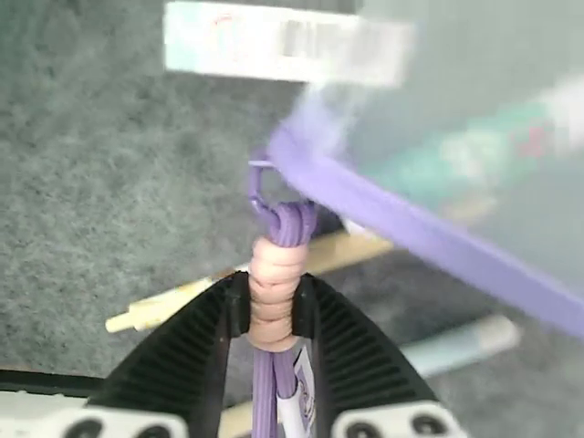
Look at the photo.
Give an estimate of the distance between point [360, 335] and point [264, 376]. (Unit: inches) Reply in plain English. Point [360, 335] and point [264, 376] sit about 1.7in from each other.
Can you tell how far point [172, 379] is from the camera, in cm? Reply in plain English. The camera sees point [172, 379] at a depth of 8.7cm.
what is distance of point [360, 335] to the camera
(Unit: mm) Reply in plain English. The camera sees point [360, 335] at a depth of 103mm.
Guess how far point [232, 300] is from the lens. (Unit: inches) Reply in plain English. Point [232, 300] sits 4.6in from the camera.
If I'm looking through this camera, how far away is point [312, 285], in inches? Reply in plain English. Relative to the camera, point [312, 285] sits at a depth of 4.9in.
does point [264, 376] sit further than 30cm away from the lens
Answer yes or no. no
